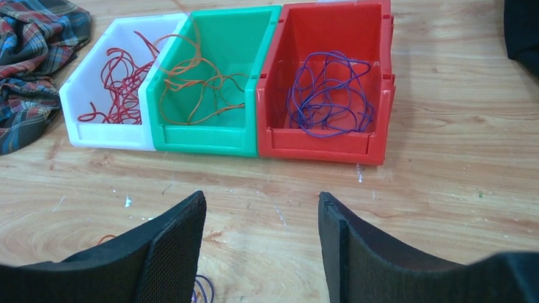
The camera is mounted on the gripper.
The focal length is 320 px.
In the left-right direction, the red bin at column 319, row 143 is displaced from the claw by 0.05 metres right.
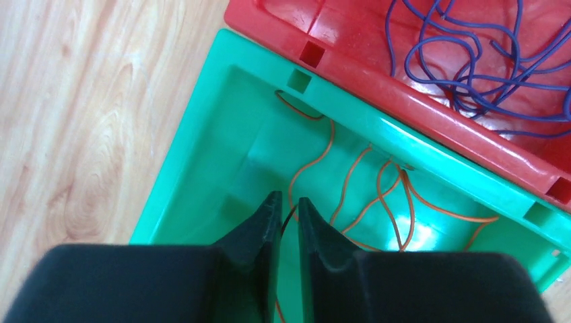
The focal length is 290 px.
In the left-right direction, the green bin at column 195, row 134 is displaced from the claw by 0.04 metres left.
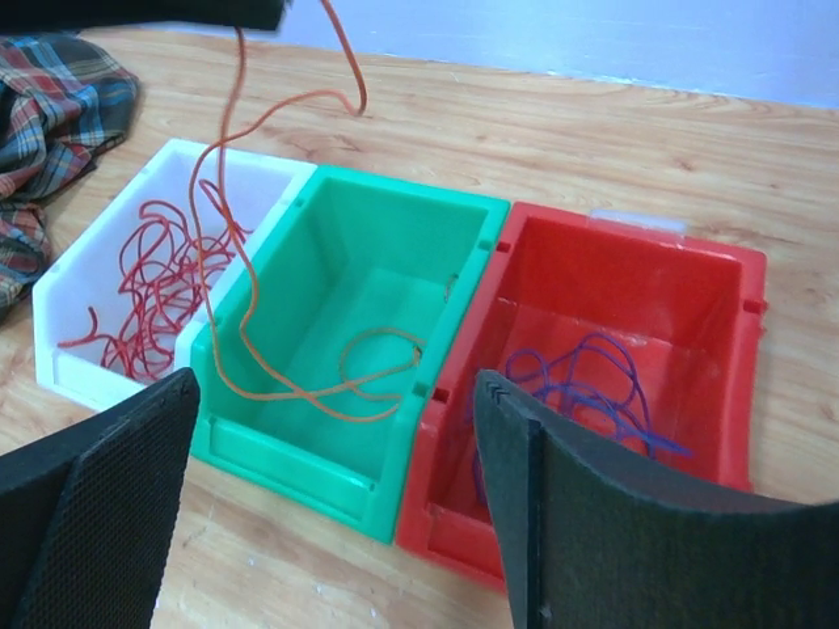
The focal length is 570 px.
In the left-right direction, the green bin at column 308, row 459 is displaced from the claw by 0.02 metres left.
